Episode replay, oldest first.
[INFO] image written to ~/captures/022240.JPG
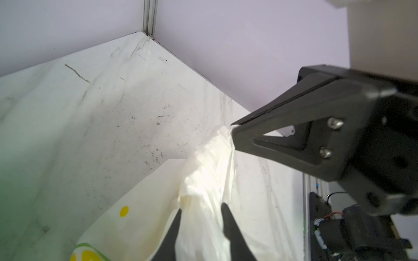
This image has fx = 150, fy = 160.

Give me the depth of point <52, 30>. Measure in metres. 0.323 m.
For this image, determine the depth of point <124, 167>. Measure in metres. 0.280 m.
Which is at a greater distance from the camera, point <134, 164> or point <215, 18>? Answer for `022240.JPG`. Point <215, 18>.
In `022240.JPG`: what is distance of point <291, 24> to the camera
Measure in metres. 0.392 m.
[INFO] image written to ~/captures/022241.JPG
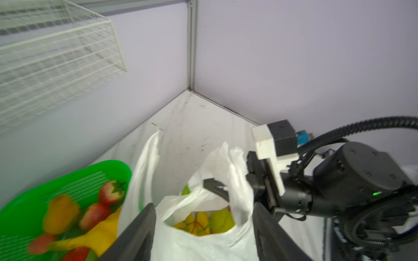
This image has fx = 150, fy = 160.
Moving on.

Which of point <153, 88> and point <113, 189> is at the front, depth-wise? Point <113, 189>.
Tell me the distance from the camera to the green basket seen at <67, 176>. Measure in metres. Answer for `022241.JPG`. 0.354 m.
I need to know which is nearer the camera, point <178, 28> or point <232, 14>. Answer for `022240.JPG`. Point <232, 14>.
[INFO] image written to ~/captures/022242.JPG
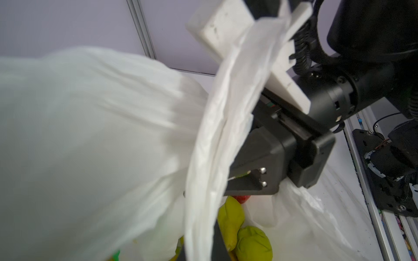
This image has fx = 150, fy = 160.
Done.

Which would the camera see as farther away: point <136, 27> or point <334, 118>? Point <136, 27>.
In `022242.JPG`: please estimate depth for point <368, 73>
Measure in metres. 0.112 m.
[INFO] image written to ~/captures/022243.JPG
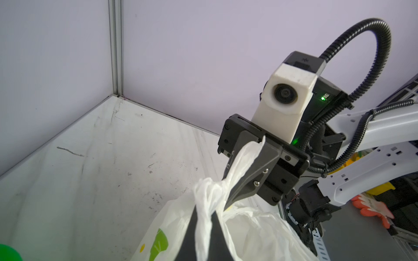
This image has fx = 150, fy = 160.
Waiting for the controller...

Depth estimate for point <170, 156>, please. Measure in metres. 0.494 m.
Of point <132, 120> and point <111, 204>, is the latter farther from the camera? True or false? False.
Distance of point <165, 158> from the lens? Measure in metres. 0.481 m.
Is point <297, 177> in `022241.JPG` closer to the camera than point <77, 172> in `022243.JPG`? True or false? True.
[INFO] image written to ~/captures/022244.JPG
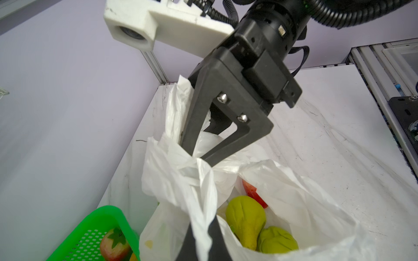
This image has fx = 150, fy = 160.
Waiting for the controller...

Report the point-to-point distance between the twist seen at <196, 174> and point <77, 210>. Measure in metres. 0.484 m.
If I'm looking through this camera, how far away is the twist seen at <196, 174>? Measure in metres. 0.095 m.
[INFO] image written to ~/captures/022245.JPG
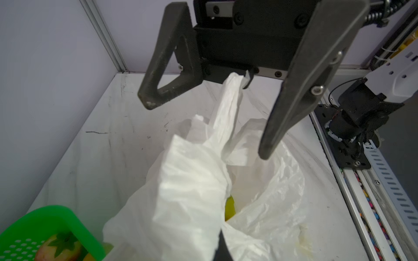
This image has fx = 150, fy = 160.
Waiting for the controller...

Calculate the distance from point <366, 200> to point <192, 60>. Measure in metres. 0.464 m.
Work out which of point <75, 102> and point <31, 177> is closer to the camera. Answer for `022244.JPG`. Point <31, 177>.
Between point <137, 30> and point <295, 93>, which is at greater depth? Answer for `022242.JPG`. Point <137, 30>.
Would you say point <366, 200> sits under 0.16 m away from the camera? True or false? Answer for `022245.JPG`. False.
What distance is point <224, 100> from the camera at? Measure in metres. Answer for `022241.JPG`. 0.777 m.
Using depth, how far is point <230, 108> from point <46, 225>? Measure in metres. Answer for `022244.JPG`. 0.502 m.
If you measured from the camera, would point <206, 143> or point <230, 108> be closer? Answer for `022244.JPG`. Point <230, 108>.
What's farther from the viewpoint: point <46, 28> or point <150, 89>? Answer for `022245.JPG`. Point <46, 28>.
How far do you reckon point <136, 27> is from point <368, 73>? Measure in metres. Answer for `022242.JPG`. 0.658 m.
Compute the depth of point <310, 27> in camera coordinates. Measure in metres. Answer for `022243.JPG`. 0.452 m.
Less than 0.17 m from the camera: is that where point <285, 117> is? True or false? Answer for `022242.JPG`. True.
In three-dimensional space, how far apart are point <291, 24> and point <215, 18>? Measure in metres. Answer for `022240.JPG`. 0.216 m.
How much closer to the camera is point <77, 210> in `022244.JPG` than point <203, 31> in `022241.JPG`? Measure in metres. 0.238 m.
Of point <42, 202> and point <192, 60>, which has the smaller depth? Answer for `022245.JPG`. Point <192, 60>.
